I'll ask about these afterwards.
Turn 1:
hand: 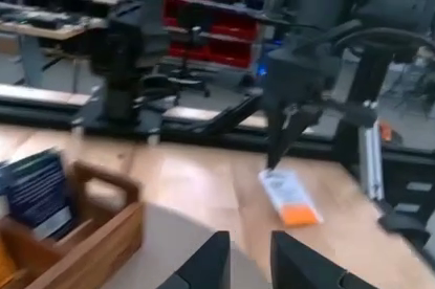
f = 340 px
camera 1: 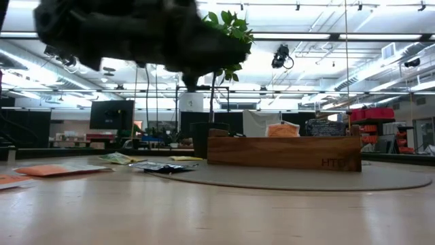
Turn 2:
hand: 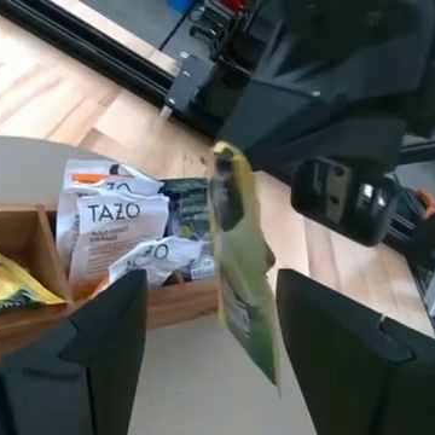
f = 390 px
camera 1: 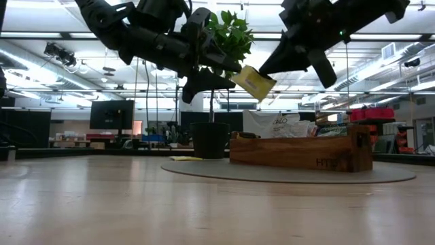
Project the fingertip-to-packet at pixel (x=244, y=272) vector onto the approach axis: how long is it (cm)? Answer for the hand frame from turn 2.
0.6 centimetres
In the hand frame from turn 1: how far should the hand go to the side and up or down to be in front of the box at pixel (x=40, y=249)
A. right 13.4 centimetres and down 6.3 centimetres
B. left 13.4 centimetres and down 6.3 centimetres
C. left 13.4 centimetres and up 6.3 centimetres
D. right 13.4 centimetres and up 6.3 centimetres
B
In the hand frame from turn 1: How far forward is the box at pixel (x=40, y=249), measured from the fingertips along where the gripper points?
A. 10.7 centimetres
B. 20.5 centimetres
A
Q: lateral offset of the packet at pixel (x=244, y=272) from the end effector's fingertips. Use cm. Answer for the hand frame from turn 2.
Right 0.9 centimetres
